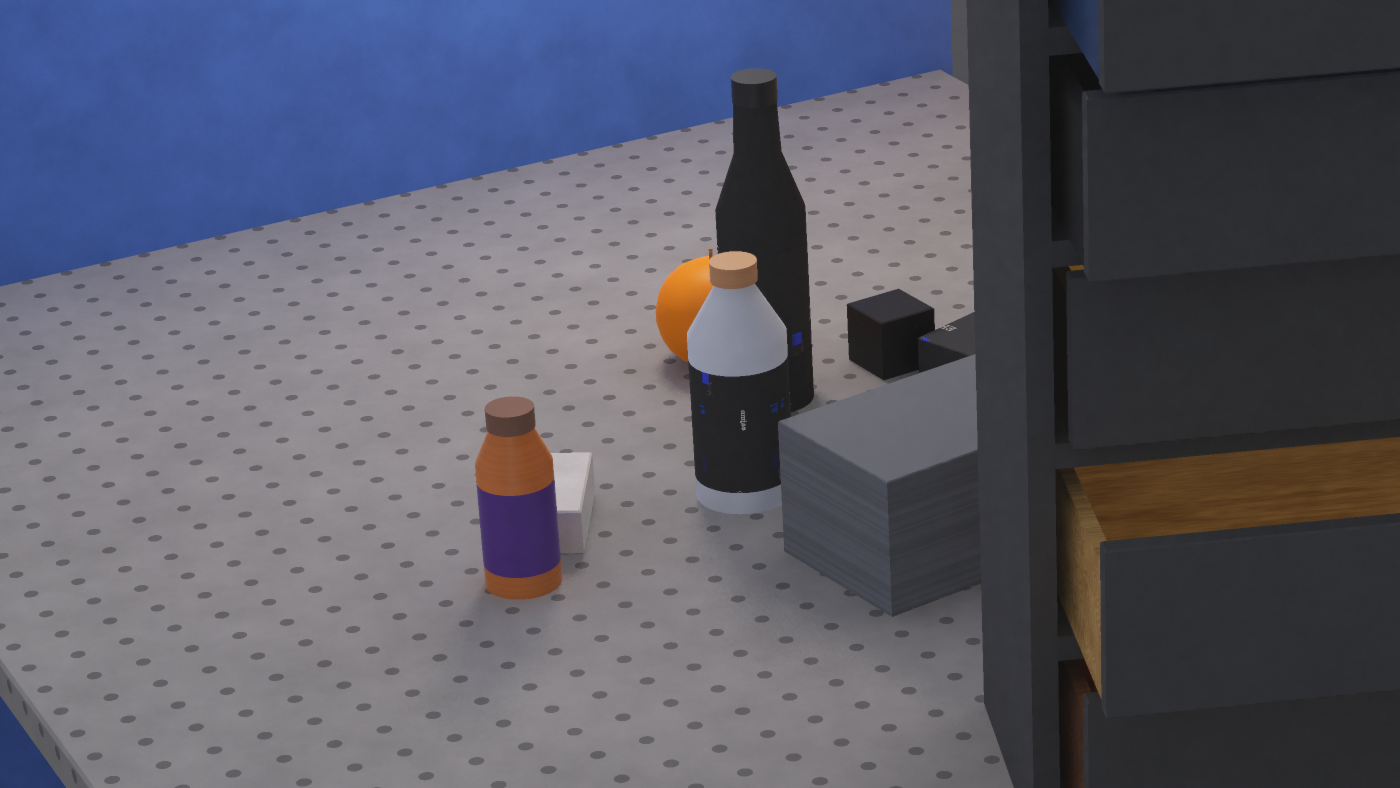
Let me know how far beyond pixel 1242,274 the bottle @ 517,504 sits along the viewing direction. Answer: 1.3ft
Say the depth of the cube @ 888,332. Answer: 8.2ft
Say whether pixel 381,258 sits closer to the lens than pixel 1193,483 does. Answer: no
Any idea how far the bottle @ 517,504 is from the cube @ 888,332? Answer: 1.2ft
